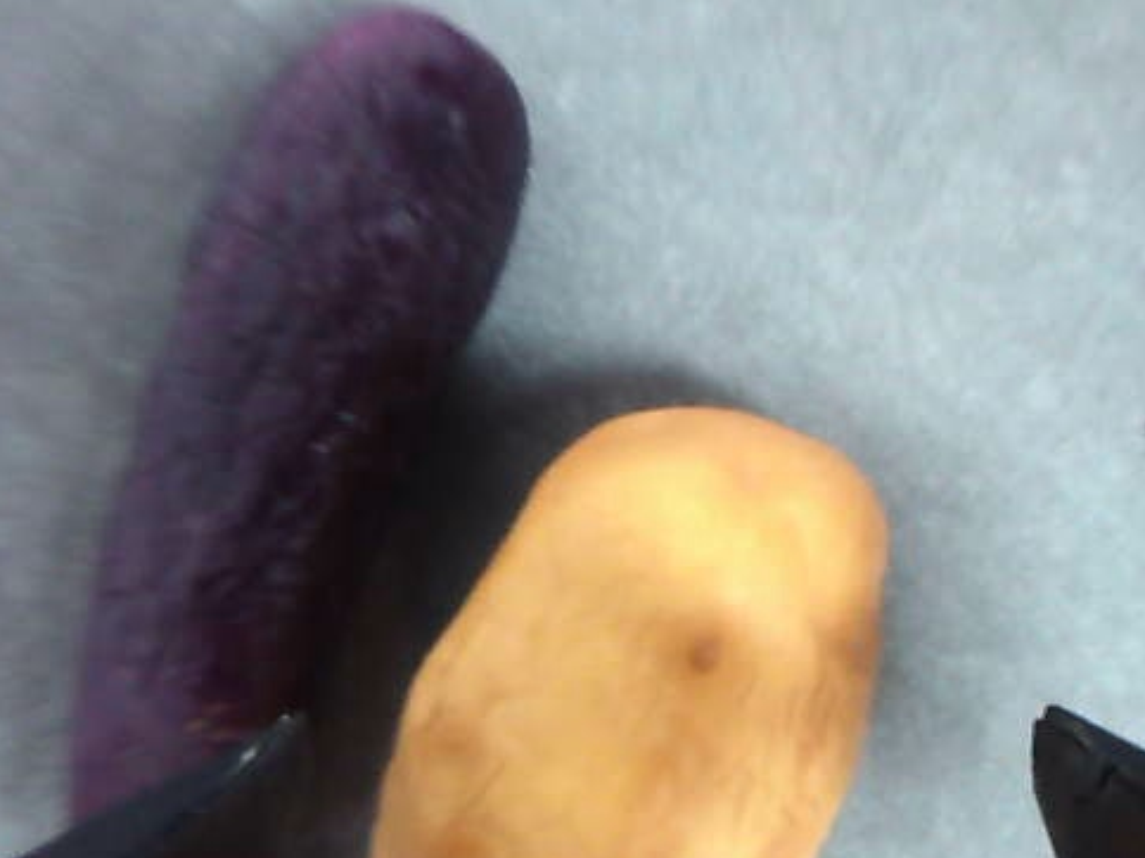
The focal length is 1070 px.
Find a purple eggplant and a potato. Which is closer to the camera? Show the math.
Purple eggplant: at (359, 226), depth ≈ 15.8 cm
Potato: at (617, 783), depth ≈ 13.0 cm
Depths: 13.0 < 15.8
Answer: potato
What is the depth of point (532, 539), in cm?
14.0
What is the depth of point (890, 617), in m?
0.186
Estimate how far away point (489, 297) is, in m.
0.175
